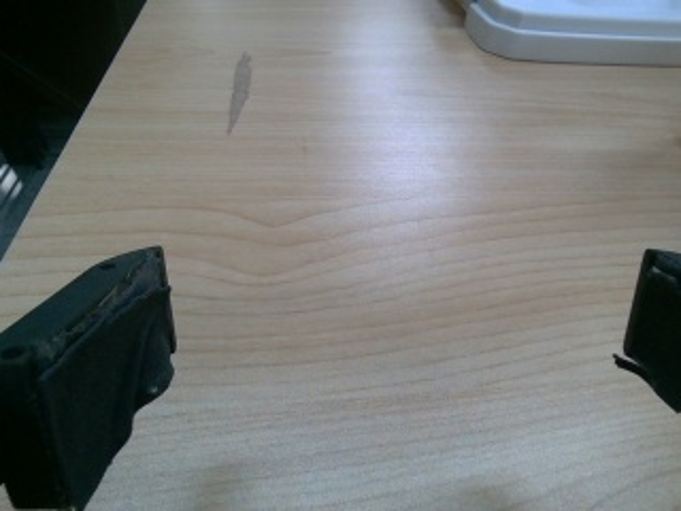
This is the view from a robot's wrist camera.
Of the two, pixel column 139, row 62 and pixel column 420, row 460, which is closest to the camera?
Pixel column 420, row 460
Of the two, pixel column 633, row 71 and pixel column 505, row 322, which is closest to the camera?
Pixel column 505, row 322
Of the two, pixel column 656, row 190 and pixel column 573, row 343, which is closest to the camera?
Pixel column 573, row 343
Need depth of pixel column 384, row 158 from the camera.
~0.214 m
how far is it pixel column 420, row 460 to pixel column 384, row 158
~0.137 m
